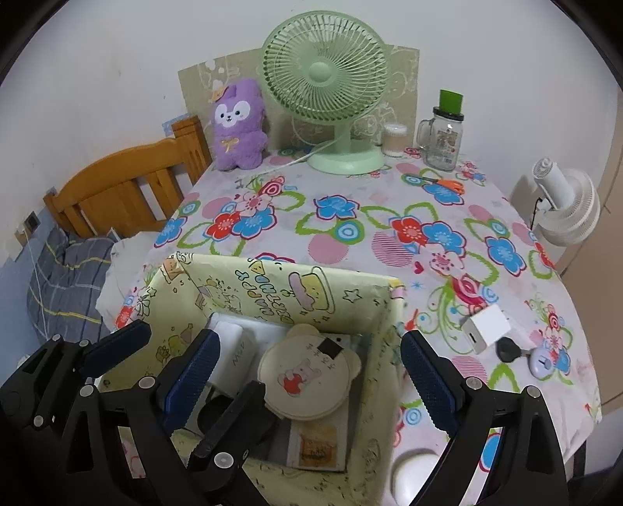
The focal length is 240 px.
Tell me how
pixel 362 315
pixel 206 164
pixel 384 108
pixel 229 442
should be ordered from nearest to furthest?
pixel 229 442, pixel 362 315, pixel 384 108, pixel 206 164

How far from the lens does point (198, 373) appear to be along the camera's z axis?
8.4 centimetres

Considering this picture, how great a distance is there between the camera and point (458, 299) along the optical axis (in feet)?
0.80

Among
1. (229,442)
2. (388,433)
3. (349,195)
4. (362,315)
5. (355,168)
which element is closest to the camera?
(229,442)

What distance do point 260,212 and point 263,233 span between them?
54 millimetres

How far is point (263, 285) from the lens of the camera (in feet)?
0.61

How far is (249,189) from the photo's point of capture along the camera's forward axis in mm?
441

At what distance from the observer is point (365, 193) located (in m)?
0.40

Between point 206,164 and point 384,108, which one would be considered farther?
point 206,164

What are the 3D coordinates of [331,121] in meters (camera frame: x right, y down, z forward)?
(0.039, -0.254, 0.364)

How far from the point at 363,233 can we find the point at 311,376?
216mm

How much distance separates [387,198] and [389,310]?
29.0cm

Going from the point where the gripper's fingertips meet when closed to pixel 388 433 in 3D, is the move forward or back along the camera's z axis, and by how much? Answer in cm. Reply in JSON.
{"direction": "back", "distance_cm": 3.5}

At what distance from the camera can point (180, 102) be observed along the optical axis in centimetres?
45.4

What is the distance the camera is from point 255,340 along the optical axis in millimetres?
226

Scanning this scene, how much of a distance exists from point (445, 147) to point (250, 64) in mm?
481

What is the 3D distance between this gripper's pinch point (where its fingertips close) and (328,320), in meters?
0.07

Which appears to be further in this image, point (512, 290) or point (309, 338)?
point (512, 290)

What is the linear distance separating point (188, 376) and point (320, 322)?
0.14 meters

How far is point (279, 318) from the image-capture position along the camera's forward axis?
21.3 cm

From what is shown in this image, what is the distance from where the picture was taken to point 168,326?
183mm

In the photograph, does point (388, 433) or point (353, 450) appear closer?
point (388, 433)

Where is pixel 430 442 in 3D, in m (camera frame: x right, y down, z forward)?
(0.107, 0.155, 0.150)

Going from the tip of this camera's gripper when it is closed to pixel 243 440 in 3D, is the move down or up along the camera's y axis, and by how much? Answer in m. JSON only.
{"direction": "down", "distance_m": 0.031}

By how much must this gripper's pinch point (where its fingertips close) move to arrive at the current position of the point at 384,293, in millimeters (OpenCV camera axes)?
(51, -18, 32)

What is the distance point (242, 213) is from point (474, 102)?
654mm

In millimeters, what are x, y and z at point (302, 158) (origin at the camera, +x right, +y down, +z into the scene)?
(-15, -238, 488)
